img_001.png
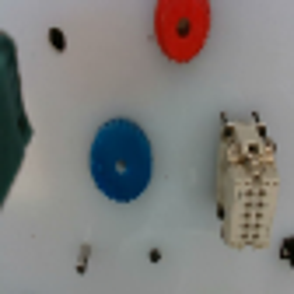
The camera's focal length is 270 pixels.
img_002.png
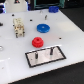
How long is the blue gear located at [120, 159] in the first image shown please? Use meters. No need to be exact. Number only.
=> 0.09
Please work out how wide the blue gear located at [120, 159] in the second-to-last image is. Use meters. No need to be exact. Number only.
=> 0.06
